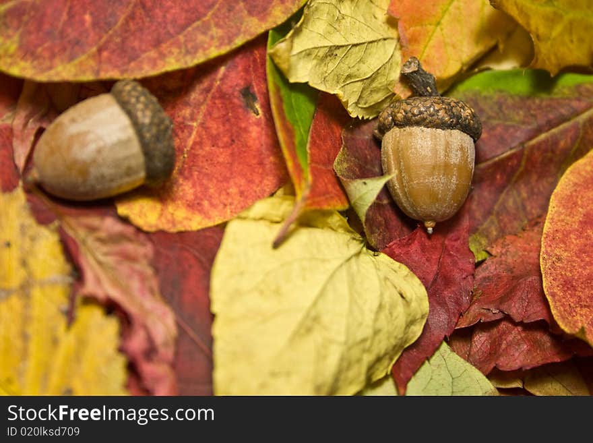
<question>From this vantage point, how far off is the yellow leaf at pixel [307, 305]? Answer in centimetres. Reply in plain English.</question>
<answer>Looks like 15.4 centimetres.</answer>
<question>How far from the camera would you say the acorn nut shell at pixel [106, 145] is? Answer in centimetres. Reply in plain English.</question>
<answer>Close to 15.6 centimetres.</answer>
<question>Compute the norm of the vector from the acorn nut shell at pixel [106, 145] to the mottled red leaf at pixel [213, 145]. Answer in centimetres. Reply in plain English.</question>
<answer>It comes to 2.1 centimetres.</answer>
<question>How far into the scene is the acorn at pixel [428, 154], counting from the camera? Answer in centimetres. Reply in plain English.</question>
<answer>Estimated at 17.5 centimetres.</answer>
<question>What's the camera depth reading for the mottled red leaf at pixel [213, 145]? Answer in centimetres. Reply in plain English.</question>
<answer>The depth is 16.8 centimetres.</answer>
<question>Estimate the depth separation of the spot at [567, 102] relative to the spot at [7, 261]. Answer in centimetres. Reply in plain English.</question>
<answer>My estimate is 3.6 centimetres.</answer>
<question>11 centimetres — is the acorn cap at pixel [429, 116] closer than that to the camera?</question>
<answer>no</answer>
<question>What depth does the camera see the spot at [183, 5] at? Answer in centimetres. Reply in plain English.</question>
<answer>Roughly 16.3 centimetres.</answer>
